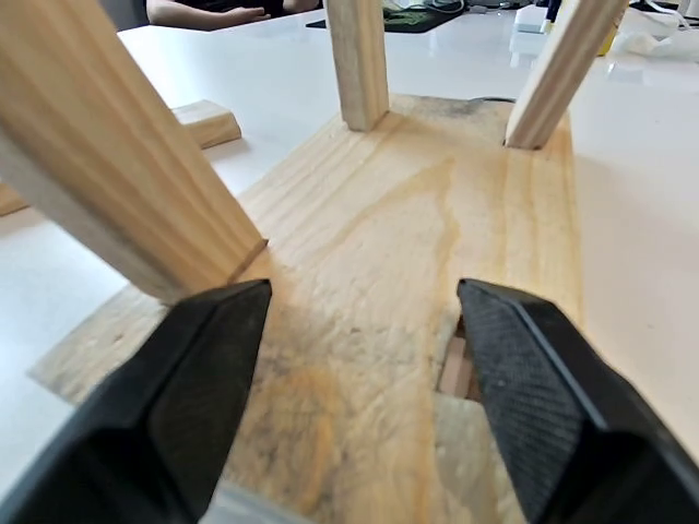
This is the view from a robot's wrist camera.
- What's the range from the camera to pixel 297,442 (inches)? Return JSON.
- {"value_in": 3.3}
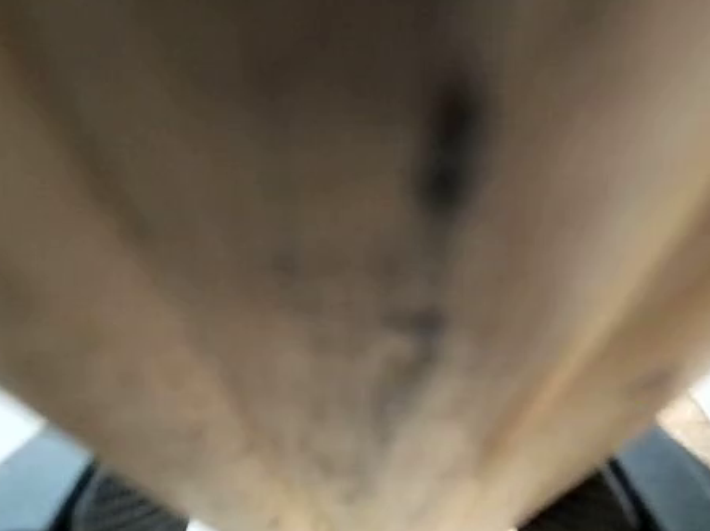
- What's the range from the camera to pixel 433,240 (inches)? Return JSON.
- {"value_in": 1.7}
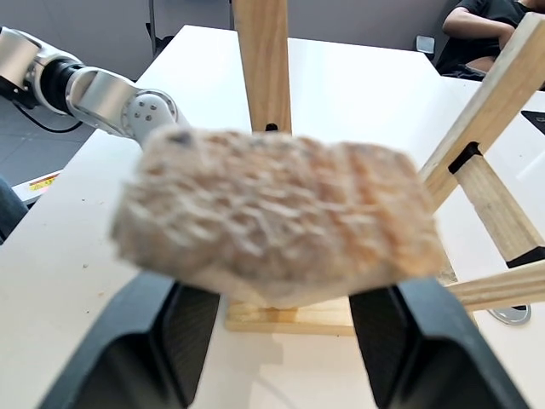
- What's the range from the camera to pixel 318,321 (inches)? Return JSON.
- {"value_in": 9.3}
